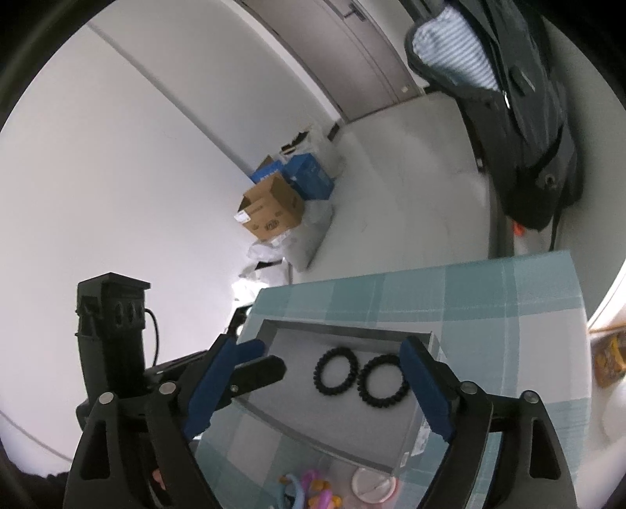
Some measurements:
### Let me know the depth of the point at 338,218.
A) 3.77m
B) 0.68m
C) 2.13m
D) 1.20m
D

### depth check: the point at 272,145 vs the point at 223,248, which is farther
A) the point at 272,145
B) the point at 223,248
A

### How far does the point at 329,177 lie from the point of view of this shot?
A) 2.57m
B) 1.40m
B

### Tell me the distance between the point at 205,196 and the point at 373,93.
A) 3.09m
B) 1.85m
B

